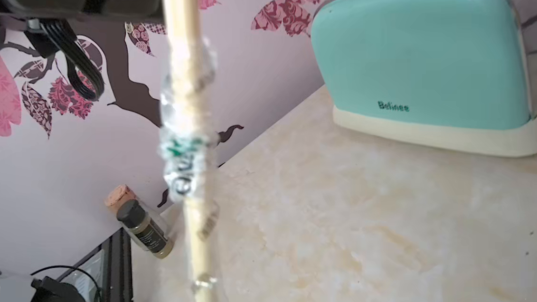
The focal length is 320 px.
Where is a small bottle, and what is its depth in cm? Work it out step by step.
Position in the image: (134, 217)
Endpoints: (123, 204), (167, 254)
Span in the image = √((167 − 123)² + (254 − 204)²) = 67 px
True span ≈ 11.2 cm
Distance from the camera = focal length × true span / span in the image = 320 × 11.2 / 67 = 53.5 cm
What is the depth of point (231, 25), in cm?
63.2
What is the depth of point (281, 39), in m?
0.673
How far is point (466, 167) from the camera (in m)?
0.361
